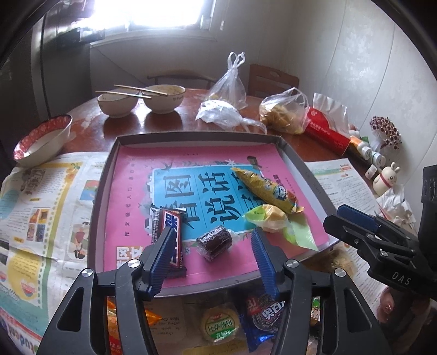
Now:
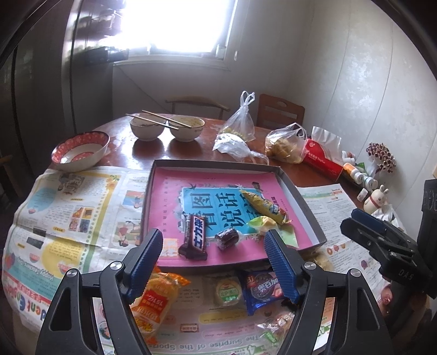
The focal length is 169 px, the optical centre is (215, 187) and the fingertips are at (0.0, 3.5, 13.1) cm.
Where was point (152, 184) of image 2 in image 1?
[114, 169]
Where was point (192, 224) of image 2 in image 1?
[162, 223]
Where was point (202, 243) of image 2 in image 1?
[177, 253]
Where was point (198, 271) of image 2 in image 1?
[174, 295]
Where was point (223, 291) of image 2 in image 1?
[211, 325]
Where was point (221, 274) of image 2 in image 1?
[209, 298]
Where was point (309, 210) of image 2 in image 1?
[322, 191]
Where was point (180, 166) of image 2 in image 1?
[152, 142]
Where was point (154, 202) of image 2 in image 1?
[115, 193]
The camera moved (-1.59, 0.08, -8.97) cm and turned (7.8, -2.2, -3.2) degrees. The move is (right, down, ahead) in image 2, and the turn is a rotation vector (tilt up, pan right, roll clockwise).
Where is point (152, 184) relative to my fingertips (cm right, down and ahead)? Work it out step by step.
In image 1: (114, 169)
Lens distortion: too large to triangulate
Estimated depth ≈ 30.5 cm
Right of the camera ≈ -11.8 cm
Down from the camera ≈ -0.4 cm
From the fingertips = (right, down, depth) − fingertips = (-11.8, -0.4, 30.5) − (0.0, 3.5, 13.1) = (-11.8, -3.9, 17.4) cm
Would the fingertips close on that exact spot? no
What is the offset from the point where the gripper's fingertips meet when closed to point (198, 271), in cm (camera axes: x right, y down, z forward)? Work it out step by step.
In image 1: (174, 295)
Lens distortion: too large to triangulate
Estimated depth ≈ 19.5 cm
Right of the camera ≈ -2.1 cm
Down from the camera ≈ 10.7 cm
From the fingertips = (right, down, depth) − fingertips = (-2.1, 10.7, 19.5) − (0.0, 3.5, 13.1) = (-2.1, 7.2, 6.4) cm
Would the fingertips close on that exact spot? no
